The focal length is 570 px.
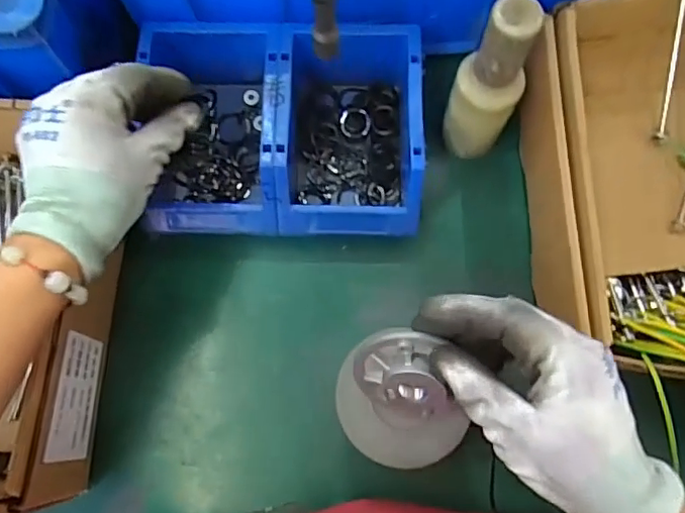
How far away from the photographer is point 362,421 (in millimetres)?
358

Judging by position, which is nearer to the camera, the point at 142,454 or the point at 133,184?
the point at 133,184

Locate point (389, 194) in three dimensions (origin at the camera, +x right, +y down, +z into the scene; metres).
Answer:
(0.038, -0.051, 0.461)

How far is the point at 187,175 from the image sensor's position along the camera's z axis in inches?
18.54

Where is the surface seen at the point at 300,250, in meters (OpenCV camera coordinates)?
(-0.034, -0.005, 0.461)

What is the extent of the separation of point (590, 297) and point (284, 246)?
9.12 inches

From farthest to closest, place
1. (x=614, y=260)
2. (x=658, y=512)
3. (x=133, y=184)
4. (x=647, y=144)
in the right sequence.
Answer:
(x=647, y=144) > (x=614, y=260) > (x=133, y=184) > (x=658, y=512)

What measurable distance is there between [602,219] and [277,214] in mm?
242

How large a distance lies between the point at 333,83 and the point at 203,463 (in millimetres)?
329

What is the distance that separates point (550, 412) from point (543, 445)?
0.017 meters

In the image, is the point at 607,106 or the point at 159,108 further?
the point at 607,106

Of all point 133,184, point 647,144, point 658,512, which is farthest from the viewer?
point 647,144

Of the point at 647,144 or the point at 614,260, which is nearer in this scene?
the point at 614,260

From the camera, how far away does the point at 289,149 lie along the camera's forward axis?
0.407 meters

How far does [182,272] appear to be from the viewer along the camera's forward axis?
45.2 cm

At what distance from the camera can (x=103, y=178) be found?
0.314 meters

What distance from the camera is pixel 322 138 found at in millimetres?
476

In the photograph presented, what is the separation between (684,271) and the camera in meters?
0.386

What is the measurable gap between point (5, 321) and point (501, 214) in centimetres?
35.3

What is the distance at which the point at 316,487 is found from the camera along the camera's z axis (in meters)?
0.420

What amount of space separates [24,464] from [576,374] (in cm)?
30.7

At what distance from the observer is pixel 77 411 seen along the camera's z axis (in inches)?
14.99

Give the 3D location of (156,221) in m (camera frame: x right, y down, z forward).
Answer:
(-0.144, -0.027, 0.438)
